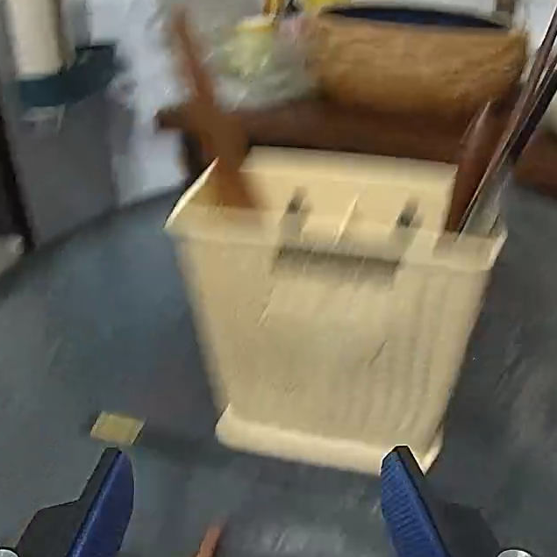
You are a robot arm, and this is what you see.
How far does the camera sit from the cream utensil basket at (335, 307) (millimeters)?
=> 239 millimeters
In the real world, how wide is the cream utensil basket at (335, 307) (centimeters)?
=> 13.5 centimeters
